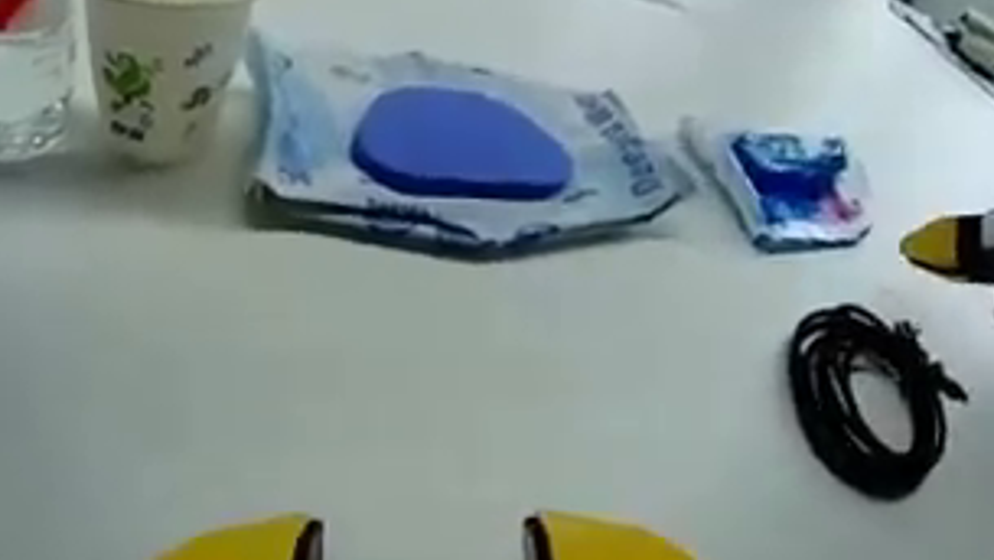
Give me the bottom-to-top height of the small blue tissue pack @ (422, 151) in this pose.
2.1 centimeters

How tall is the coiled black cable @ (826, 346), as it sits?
1.5 centimeters

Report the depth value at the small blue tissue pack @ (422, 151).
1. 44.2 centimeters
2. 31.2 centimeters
2

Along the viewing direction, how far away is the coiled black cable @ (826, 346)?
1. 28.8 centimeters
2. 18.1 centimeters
1

